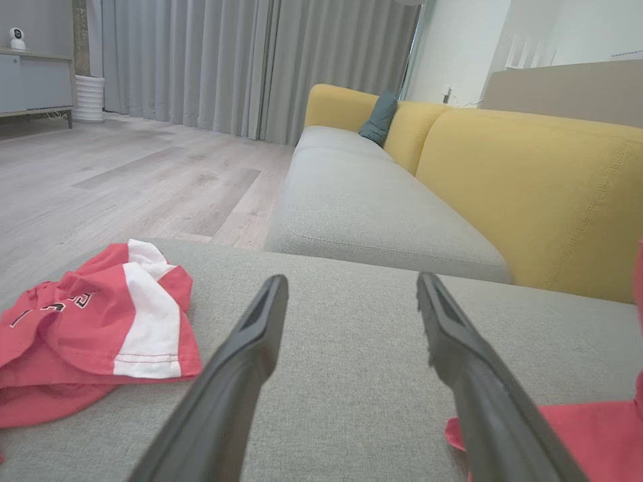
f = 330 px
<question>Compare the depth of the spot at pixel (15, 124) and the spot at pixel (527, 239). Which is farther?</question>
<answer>The spot at pixel (15, 124).</answer>
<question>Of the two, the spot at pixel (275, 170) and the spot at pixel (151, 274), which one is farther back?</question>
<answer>The spot at pixel (275, 170).</answer>
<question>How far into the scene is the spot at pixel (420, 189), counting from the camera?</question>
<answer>1.19 meters.</answer>
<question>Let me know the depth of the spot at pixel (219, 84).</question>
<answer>3.53 meters.</answer>
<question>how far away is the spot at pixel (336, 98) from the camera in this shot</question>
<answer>2.77 meters.</answer>
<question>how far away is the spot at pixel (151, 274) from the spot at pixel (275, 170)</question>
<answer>2.36 meters.</answer>
